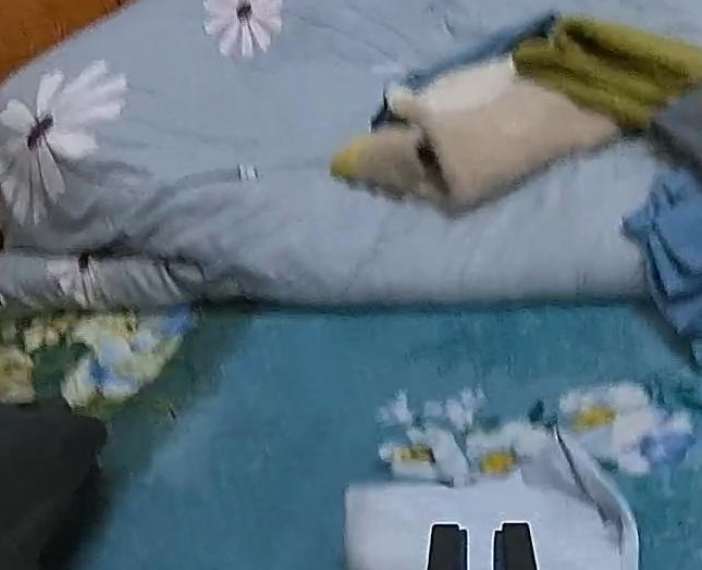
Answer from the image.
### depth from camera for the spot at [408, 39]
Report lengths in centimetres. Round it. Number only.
103

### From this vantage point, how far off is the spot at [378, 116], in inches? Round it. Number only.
30

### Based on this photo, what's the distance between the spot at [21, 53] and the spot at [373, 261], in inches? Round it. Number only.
29

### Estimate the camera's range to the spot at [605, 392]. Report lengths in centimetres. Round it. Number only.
46

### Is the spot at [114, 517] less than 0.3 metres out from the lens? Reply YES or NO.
NO

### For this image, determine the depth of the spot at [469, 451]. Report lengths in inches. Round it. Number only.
18

